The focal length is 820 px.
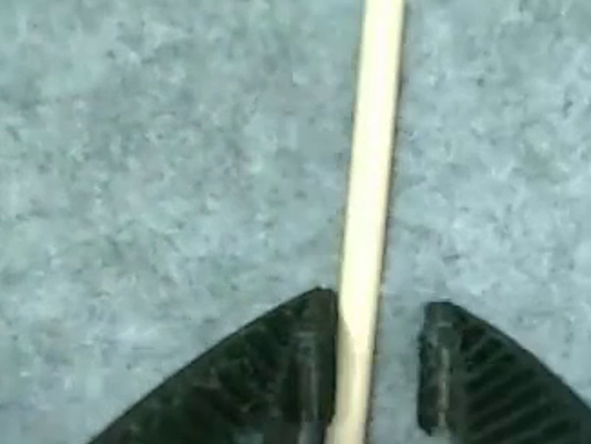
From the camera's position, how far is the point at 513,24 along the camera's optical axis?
0.354 feet

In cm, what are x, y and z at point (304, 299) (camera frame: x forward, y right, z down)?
(11.9, 0.1, 1.1)

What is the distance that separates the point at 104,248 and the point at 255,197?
0.023 m

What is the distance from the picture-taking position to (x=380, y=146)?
0.112 metres

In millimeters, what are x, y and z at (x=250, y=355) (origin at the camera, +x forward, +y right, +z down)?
(110, -6, 17)

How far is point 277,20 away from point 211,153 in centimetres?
2.1

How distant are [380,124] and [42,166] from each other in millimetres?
49

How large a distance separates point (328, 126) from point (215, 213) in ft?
0.068

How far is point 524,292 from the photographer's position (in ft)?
0.373

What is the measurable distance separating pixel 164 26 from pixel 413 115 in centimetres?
3.7

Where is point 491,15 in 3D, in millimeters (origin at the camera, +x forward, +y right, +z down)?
(108, 27, -28)

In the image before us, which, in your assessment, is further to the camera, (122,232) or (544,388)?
(122,232)

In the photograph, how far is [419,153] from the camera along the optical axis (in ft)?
0.370

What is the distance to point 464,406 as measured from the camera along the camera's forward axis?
10.0 cm

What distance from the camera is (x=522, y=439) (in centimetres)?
9.4

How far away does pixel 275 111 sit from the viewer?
11.6 centimetres

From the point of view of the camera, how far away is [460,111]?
0.111 metres

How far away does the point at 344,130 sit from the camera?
11.4 cm

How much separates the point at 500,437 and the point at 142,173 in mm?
61

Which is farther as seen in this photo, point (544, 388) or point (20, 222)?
point (20, 222)
